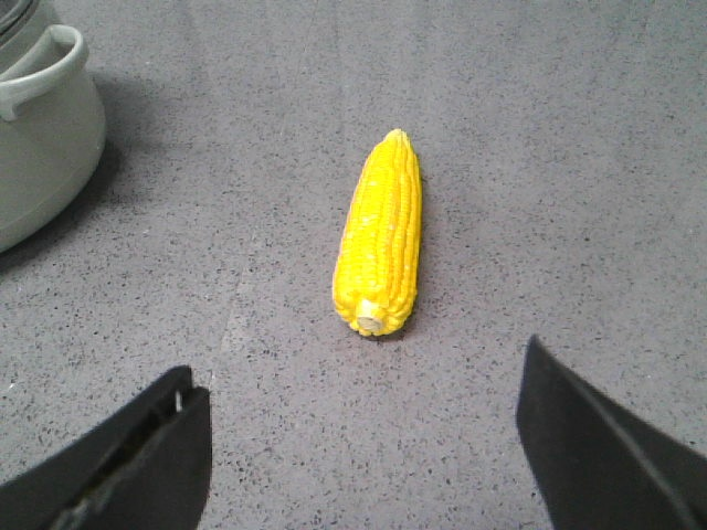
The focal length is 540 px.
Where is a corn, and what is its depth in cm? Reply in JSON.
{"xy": [373, 289], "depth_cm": 30.5}
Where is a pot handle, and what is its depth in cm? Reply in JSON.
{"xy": [25, 83], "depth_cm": 31.2}
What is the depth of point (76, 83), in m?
0.379
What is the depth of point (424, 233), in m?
0.392
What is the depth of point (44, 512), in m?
0.065
